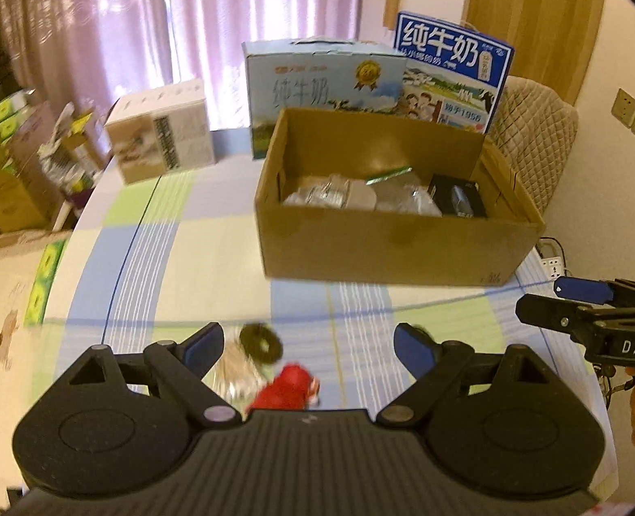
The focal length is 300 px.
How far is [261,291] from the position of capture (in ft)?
1.186

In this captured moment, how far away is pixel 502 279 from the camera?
36.4 cm

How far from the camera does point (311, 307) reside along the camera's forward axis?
35.3 cm

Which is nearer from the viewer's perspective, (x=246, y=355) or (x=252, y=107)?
(x=246, y=355)

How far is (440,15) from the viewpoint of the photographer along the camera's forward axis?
0.504 metres

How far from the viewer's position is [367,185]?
483 mm

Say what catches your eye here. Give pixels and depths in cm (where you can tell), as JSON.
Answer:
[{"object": "counter", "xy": [219, 255], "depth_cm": 39.1}, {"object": "clear crinkly packet", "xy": [236, 371]}, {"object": "black case", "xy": [460, 196], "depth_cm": 42.6}]

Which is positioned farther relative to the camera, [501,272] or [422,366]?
[501,272]

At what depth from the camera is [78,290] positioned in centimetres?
33.2

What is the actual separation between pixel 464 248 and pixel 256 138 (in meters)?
0.379

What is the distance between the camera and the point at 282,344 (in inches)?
12.70

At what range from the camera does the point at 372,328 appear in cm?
34.1

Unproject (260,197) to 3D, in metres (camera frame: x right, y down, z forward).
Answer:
(-0.053, -0.057, 0.279)

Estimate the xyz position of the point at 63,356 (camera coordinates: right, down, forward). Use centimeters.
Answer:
(-32.5, 12.9, 27.2)

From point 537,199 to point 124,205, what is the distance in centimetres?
111.1

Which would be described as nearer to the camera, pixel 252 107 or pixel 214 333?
pixel 214 333

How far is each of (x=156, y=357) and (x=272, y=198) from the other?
10.69 inches

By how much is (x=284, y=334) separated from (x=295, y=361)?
0.112 ft
